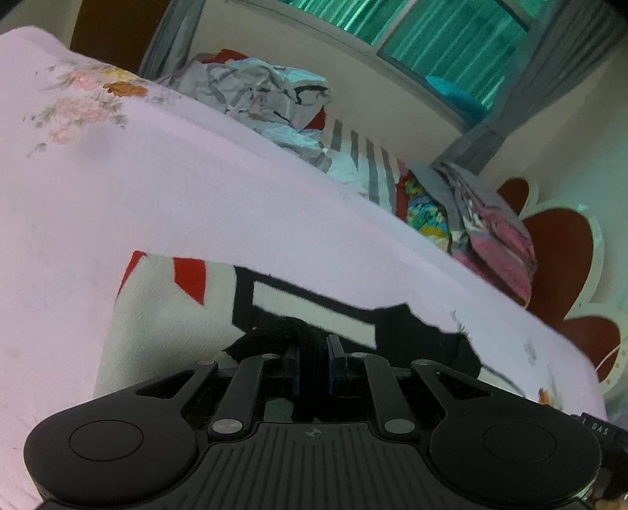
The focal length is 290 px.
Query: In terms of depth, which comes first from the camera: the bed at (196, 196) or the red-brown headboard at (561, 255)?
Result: That's the bed.
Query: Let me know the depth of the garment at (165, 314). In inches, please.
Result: 5.8 inches or so.
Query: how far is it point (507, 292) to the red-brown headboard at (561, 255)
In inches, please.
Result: Around 19.9 inches, point to point.
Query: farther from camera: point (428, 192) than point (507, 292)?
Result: yes
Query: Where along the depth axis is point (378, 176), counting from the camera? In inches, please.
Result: The depth is 49.5 inches.
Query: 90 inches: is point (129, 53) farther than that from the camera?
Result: no
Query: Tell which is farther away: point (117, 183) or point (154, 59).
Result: Point (154, 59) is further.
